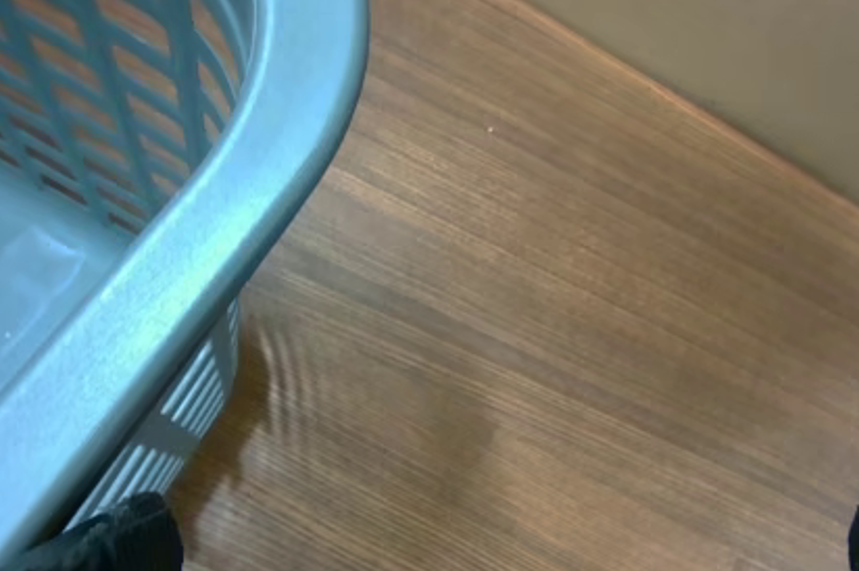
How far do I shift left or right to line up with the grey basket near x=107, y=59?
[A] left: 5.1 inches
[B] right: 5.1 inches
Answer: [A]
How much more must the gripper move forward for its fingers to be level with the grey basket?
[A] 4.0 inches
[B] 2.7 inches
[C] 5.9 inches
Answer: [C]
how much up/down does the arm need to go, in the tool frame, to face the grey basket straight on
[A] down: 1.8 inches
[B] up: 1.8 inches
Answer: [B]
